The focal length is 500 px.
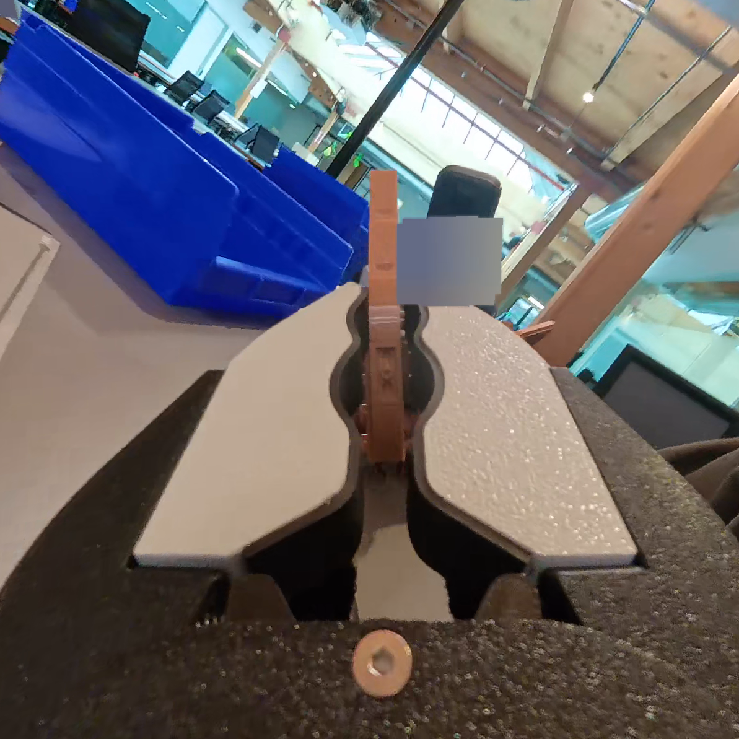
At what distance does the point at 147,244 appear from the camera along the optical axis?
372mm

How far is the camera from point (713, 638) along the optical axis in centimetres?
5.7

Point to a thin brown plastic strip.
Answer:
[383, 244]

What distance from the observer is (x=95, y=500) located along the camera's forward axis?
0.075 meters

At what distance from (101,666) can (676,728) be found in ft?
0.187

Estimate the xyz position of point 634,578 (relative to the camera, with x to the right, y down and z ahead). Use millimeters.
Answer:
(33, 25, 63)

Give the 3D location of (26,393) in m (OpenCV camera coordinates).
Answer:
(-0.141, 0.007, 0.213)

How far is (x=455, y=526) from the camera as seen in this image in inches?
2.75

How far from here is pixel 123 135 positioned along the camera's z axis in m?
0.369

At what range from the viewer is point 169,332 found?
1.115 feet

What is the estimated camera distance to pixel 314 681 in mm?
52

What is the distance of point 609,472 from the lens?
7.5 cm
